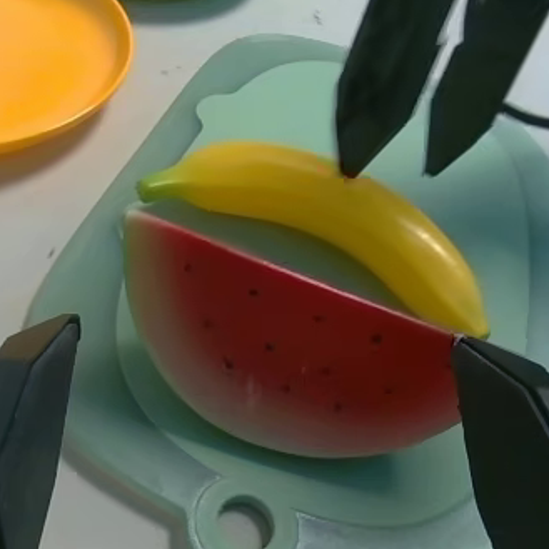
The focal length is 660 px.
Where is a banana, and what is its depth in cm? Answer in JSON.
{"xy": [267, 182], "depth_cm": 29.6}
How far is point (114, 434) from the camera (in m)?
0.228
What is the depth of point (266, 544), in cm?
21.4
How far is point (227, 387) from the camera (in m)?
0.215
